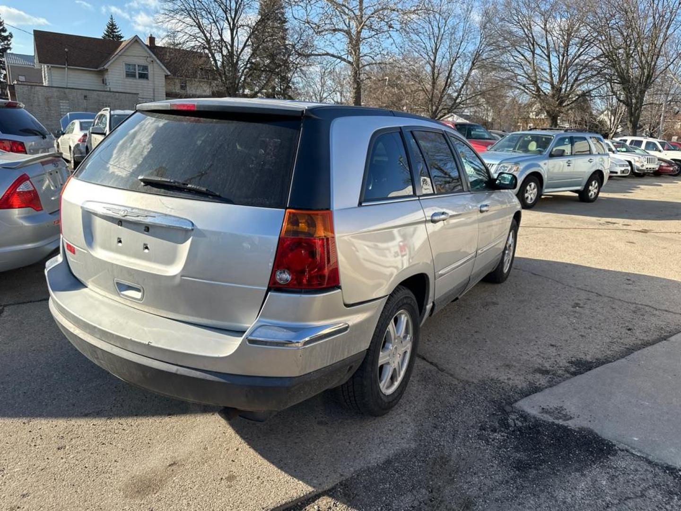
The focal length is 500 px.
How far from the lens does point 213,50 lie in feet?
99.6

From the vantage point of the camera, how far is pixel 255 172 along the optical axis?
2.37m

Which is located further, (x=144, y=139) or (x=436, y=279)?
(x=436, y=279)

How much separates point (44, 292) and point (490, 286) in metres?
4.65

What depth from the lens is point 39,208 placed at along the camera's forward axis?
4.64 m

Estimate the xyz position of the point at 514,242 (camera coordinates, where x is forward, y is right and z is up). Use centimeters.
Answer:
(593, 206, 15)

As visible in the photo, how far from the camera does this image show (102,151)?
3.01 meters

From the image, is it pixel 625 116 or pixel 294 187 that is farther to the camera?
pixel 625 116

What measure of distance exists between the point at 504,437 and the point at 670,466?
2.82ft

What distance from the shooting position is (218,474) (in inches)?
99.5

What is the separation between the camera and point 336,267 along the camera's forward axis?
7.74ft

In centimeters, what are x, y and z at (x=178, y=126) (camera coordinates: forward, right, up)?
(270, -87, 70)

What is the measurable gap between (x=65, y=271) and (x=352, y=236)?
5.85 ft

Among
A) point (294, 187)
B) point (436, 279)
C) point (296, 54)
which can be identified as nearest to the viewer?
point (294, 187)

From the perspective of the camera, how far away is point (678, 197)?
16.0 metres

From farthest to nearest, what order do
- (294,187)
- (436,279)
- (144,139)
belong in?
(436,279) → (144,139) → (294,187)

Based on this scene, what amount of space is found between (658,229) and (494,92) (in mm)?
29984

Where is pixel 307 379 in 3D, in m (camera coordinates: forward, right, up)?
(2.33, -0.15, -0.58)

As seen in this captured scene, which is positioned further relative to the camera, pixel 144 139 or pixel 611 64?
pixel 611 64

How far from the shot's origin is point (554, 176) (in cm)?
1232

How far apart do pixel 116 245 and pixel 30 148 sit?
633 cm

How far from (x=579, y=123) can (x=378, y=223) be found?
152ft

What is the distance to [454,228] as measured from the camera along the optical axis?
3.62m
